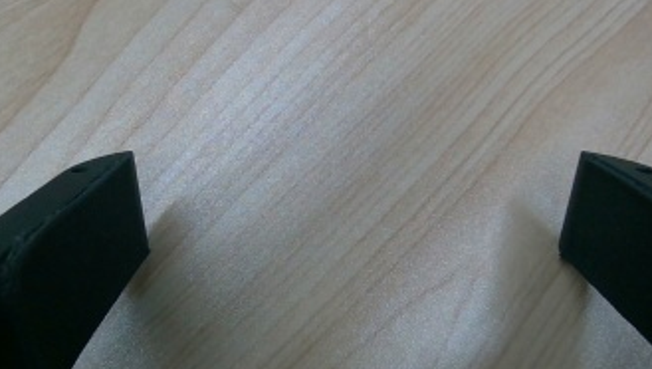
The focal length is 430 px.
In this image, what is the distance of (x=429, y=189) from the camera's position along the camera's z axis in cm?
10.2

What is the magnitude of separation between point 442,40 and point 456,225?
53 millimetres

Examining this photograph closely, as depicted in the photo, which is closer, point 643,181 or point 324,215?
point 643,181

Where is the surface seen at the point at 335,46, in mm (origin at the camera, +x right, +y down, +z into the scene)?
(3, -38, 116)

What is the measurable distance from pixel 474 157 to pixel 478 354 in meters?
0.04

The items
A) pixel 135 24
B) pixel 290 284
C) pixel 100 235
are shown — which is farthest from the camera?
pixel 135 24

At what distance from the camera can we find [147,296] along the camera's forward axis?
92 mm

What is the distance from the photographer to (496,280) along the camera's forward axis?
3.72 inches

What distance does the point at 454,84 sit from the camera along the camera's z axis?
113mm

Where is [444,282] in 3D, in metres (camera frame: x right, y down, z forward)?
(0.026, 0.021, 0.094)

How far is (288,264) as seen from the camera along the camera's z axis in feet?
0.31

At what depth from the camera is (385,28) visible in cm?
11.9

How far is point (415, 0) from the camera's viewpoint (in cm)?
12.3

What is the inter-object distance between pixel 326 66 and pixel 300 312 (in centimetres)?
6.3

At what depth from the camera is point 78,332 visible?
0.213 feet

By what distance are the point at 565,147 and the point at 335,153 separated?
57mm

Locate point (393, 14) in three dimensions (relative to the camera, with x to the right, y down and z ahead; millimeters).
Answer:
(19, -48, 121)

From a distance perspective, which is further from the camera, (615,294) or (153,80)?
(153,80)

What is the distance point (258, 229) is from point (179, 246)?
18mm

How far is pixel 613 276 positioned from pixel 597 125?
0.05 meters

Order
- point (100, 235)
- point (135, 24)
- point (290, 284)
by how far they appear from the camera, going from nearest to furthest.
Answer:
point (100, 235) → point (290, 284) → point (135, 24)

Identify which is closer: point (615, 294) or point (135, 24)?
point (615, 294)

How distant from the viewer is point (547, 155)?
10.6cm
